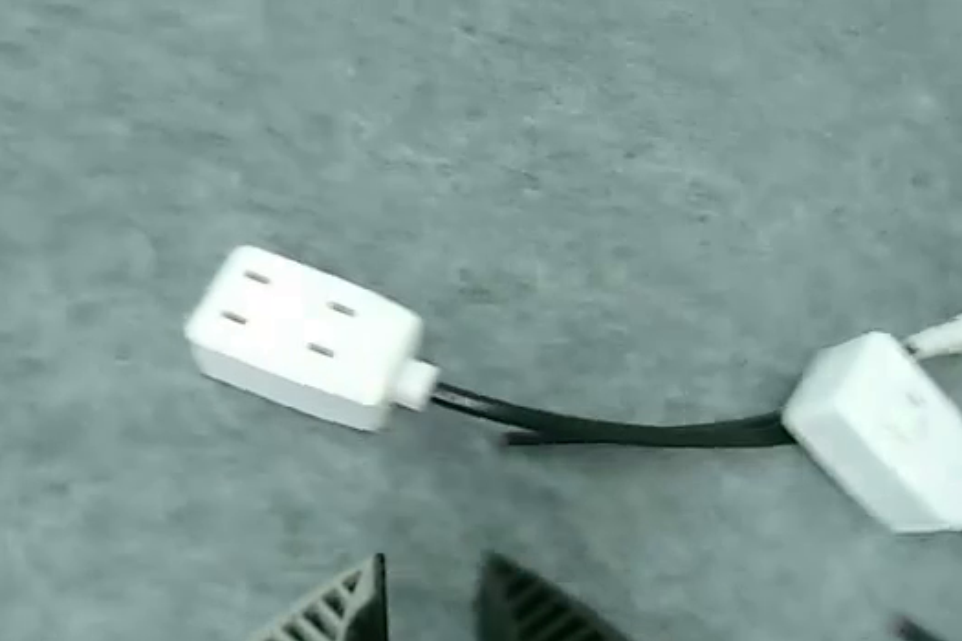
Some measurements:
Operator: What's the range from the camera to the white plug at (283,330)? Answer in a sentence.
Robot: In camera coordinates, the white plug at (283,330) has a depth of 19.2 centimetres.
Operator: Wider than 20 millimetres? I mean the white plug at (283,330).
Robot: yes
